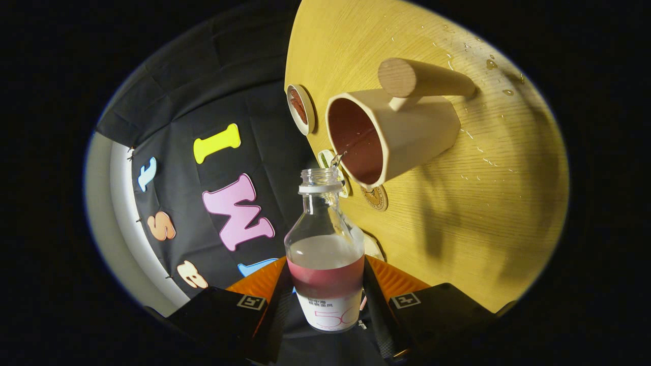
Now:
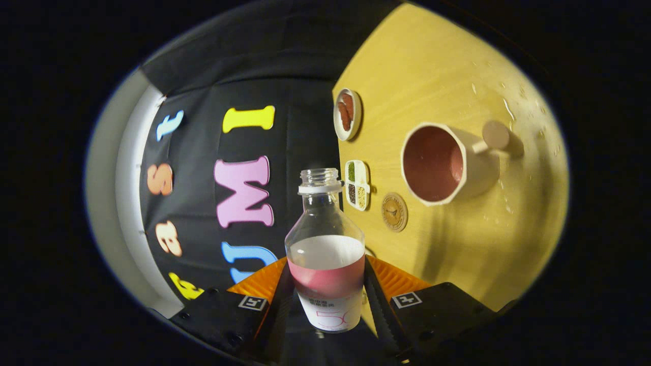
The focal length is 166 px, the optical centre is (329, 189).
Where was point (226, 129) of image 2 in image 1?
[199, 160]
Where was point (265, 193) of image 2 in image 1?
[257, 208]
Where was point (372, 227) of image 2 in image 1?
[361, 210]
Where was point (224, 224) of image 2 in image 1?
[232, 248]
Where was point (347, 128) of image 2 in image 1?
[305, 121]
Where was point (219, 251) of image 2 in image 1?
[238, 274]
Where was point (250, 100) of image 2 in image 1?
[211, 125]
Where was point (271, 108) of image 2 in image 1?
[233, 125]
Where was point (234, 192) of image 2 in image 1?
[229, 216]
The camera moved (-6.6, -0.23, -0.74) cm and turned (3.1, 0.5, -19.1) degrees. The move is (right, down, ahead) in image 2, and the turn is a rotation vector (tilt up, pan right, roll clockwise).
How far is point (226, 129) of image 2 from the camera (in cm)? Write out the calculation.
Match in image 1: (199, 160)
Lens distortion: too large to triangulate
Depth: about 68.2 cm
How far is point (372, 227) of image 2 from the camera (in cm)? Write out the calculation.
Match in image 1: (361, 210)
Lens distortion: too large to triangulate
Depth: about 45.1 cm
